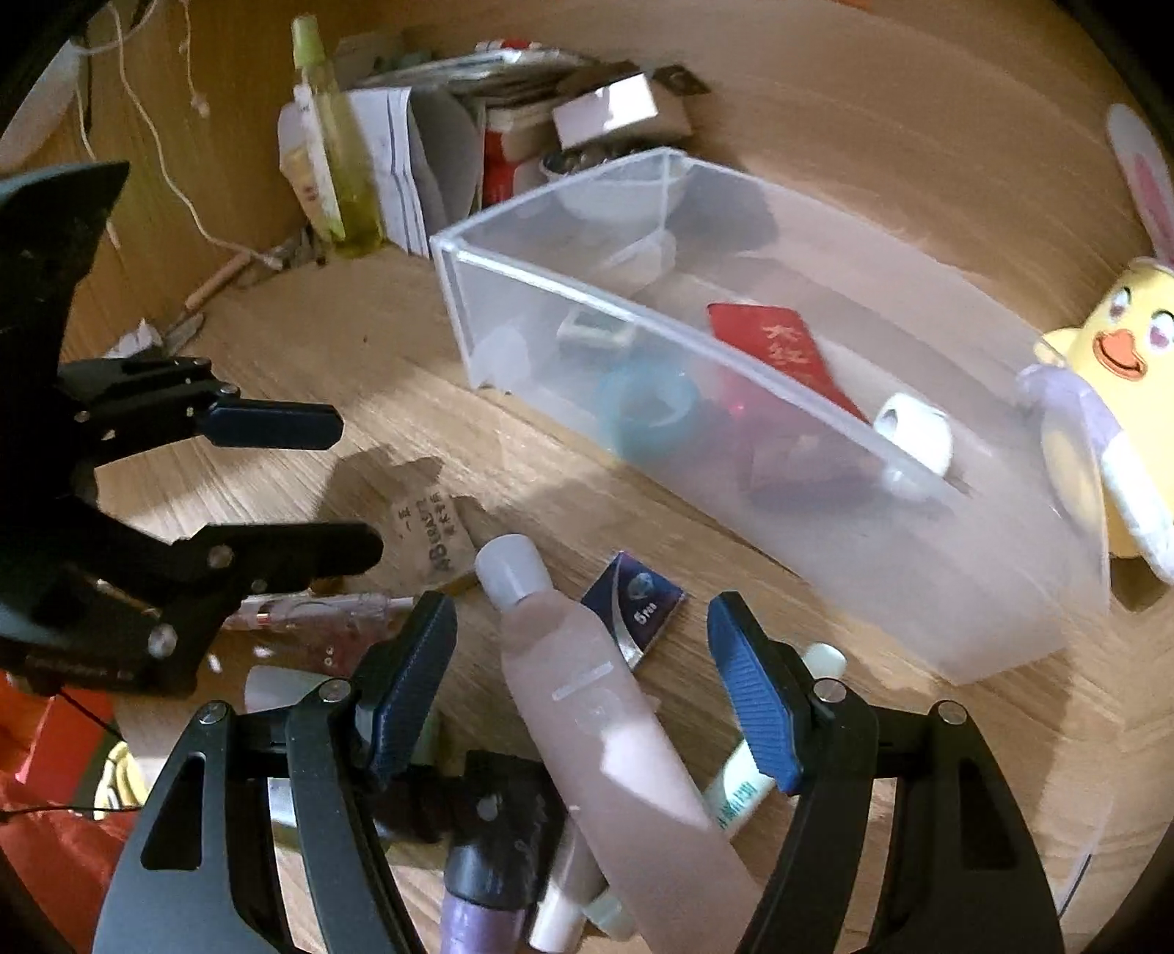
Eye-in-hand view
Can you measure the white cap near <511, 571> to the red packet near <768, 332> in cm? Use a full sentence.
Measured point to point, the white cap near <511, 571> and the red packet near <768, 332> are 18cm apart.
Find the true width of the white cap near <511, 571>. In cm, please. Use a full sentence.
The width of the white cap near <511, 571> is 2cm.
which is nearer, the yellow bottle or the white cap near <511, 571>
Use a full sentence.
Comparing how far the yellow bottle and the white cap near <511, 571> are from the camera, the nearer is the white cap.
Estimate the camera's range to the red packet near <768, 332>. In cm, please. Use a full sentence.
The distance from the camera to the red packet near <768, 332> comes out to 21cm.
